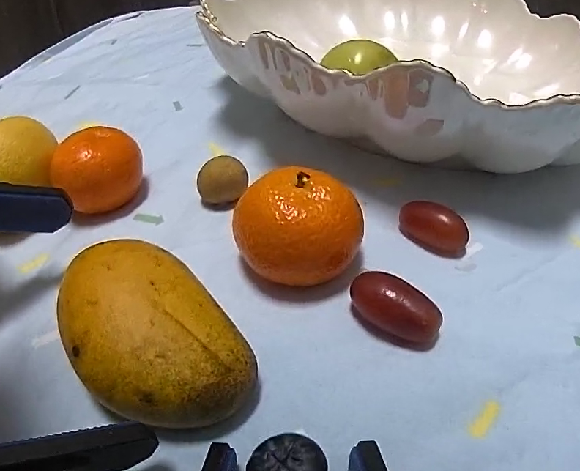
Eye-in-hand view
[request] From where the camera stands, is the green apple at pixel (357,55) or the spot at (464,354) closer?
[reply] The spot at (464,354) is nearer.
[request] How far back from the lens is the pale blue cloth at pixel (538,418) in millimeters? Roughly is fine.
[reply] Somewhere near 122 millimetres.
[request] In three-dimensional space, how far apart are the mango at pixel (155,335) and the spot at (241,448) in millimeters? Roughly is fine.
[reply] My estimate is 42 millimetres.
[request] How much further away from here is the scalloped white bowl at pixel (538,124) than the spot at (241,448) in millimeters? Roughly is fine.
[reply] Estimated 37 millimetres.
[request] Is the longan at pixel (221,182) more in the foreground than the large mandarin at pixel (298,223)? True or false?
[reply] False.
[request] Report the depth difference of the spot at (247,141) with respect to the mango at pixel (155,335). Report lengths in millimeters. Roughly is fine.
[reply] My estimate is 130 millimetres.
[request] Measure the straight-line distance from the pale blue cloth at pixel (538,418) to the green apple at pixel (357,55). Report lengths in millimeters. Roughly is fine.
[reply] Around 179 millimetres, point to point.
[request] Tell me the distance from the viewpoint to the spot at (500,45). Report lengths in millimeters. Roughly is fine.
[reply] It's about 321 millimetres away.
